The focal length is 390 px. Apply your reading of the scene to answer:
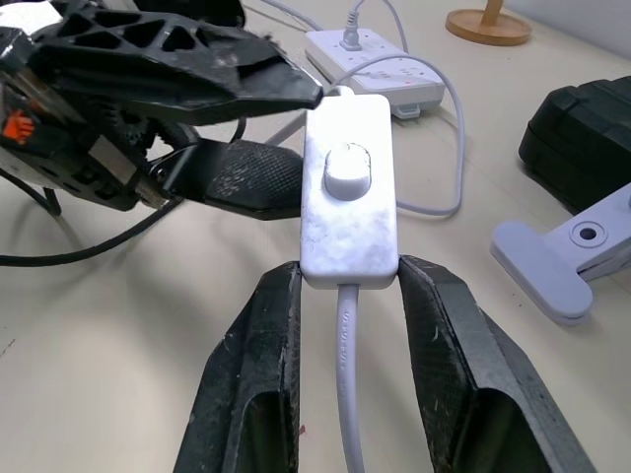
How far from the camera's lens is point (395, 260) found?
3.81 inches

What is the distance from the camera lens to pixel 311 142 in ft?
0.36

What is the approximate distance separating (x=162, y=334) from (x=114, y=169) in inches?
3.63

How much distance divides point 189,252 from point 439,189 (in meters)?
0.18

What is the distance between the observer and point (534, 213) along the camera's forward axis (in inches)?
10.81

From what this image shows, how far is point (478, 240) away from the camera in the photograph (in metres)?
0.25

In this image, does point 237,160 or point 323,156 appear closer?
point 323,156

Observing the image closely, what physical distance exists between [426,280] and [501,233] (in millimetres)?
193

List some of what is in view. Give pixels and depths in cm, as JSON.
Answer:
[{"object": "white switch", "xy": [347, 202], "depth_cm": 10.4}]

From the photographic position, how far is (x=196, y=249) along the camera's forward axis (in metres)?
0.23

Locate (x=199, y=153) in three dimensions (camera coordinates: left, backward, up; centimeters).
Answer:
(4.8, -16.7, 3.6)

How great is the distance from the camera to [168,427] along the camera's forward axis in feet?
0.55

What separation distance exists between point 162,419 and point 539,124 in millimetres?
306

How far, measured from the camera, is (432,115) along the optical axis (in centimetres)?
35.6

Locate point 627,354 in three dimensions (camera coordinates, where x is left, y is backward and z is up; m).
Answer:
(-0.167, -0.202, -0.062)

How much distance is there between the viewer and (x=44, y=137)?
0.12 m

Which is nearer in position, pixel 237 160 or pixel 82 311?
pixel 237 160

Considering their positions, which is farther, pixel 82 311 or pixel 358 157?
pixel 82 311
